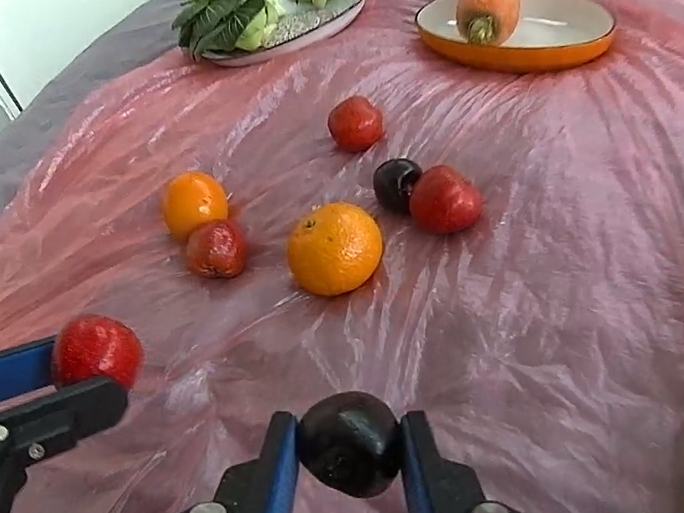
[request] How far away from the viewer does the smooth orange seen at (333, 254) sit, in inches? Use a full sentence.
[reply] The smooth orange seen at (333, 254) is at a depth of 8.2 inches.
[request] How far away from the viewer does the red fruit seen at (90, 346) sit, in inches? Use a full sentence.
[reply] The red fruit seen at (90, 346) is at a depth of 5.6 inches.
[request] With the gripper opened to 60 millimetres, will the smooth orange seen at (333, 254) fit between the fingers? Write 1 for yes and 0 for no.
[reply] 1
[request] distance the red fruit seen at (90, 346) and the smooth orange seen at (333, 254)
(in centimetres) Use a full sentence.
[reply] The actual distance between the red fruit seen at (90, 346) and the smooth orange seen at (333, 254) is close to 10.9 centimetres.
